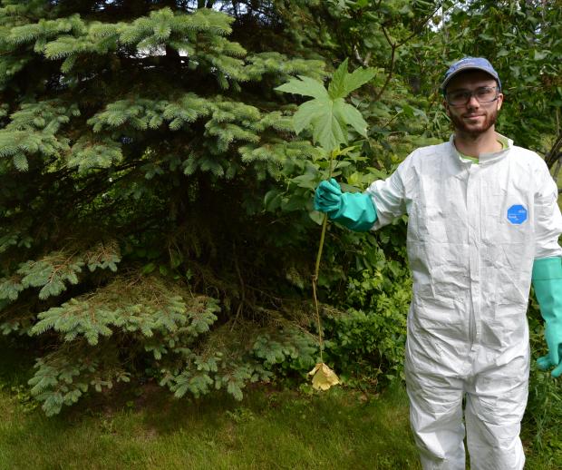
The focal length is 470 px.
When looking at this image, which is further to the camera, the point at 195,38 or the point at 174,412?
the point at 174,412

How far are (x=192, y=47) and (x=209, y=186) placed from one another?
1041mm

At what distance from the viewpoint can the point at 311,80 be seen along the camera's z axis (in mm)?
1816

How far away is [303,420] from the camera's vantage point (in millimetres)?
2885

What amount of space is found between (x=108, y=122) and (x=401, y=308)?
8.03ft

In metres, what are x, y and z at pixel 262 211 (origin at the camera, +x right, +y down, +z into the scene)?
(-0.11, -0.14, 2.78)

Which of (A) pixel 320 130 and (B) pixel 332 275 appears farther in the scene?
(B) pixel 332 275

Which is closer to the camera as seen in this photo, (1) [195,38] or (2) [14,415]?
(1) [195,38]

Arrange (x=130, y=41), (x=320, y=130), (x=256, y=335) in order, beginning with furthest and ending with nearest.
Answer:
(x=256, y=335) → (x=130, y=41) → (x=320, y=130)

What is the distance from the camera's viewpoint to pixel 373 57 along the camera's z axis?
3908 millimetres

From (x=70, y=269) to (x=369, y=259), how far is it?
1.91 meters

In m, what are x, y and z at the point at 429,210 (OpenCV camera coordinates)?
(0.59, -0.10, 1.86)

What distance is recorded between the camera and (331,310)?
3.16 meters

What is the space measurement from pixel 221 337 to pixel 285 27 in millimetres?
2010

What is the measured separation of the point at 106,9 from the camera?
284 centimetres

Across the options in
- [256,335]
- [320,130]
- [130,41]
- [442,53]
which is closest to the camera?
[320,130]

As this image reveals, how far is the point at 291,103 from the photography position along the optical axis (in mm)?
2820

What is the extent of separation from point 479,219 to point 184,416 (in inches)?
85.0

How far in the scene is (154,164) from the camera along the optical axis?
2512 millimetres

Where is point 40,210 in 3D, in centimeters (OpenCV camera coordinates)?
(-152, -16, 296)

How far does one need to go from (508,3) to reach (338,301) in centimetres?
253

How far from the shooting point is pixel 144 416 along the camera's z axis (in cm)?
297

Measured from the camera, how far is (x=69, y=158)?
235 cm
